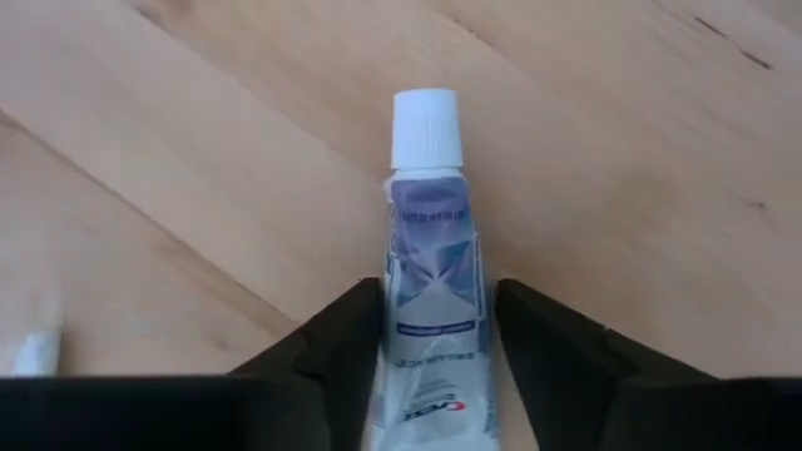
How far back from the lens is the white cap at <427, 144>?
It's roughly 0.090m from the lens.

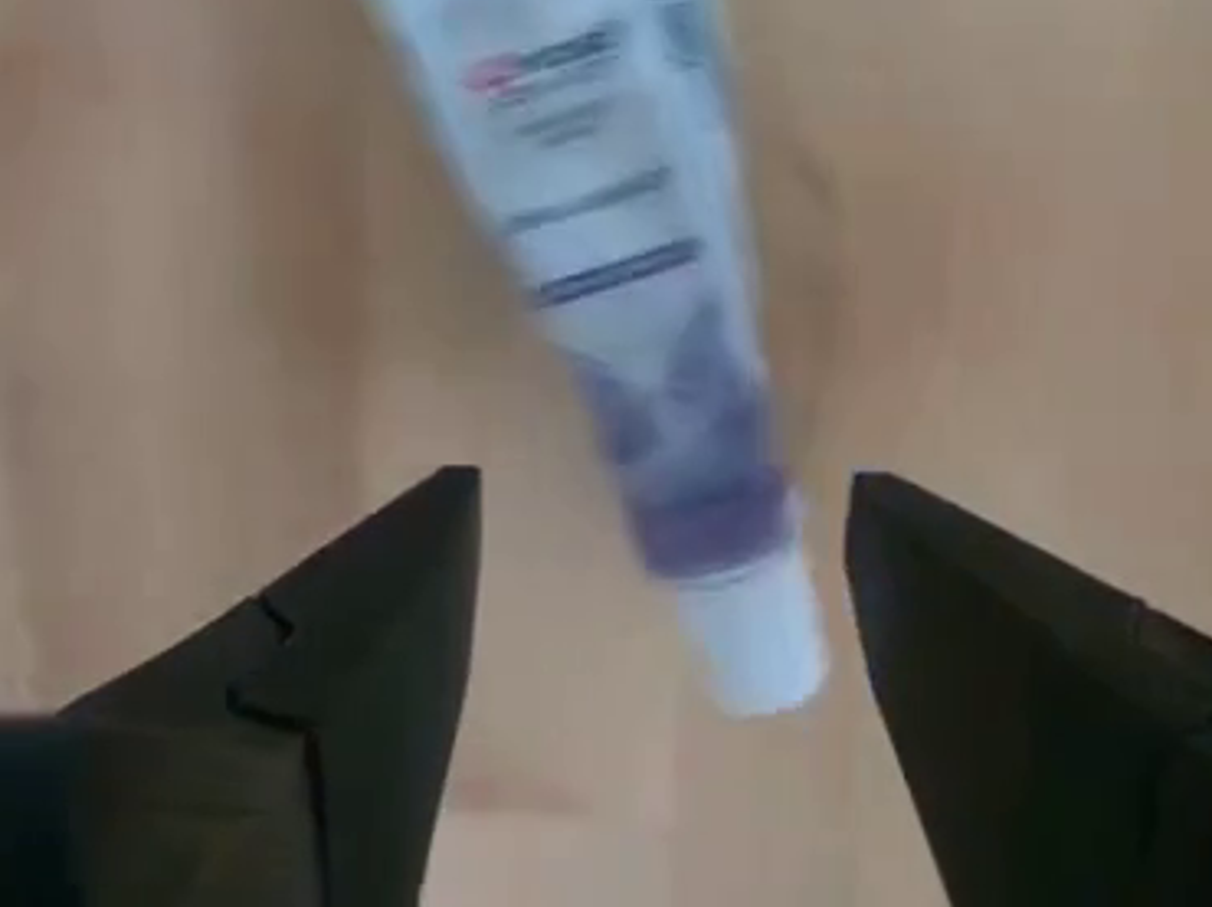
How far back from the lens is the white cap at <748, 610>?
It's roughly 0.122m from the lens.

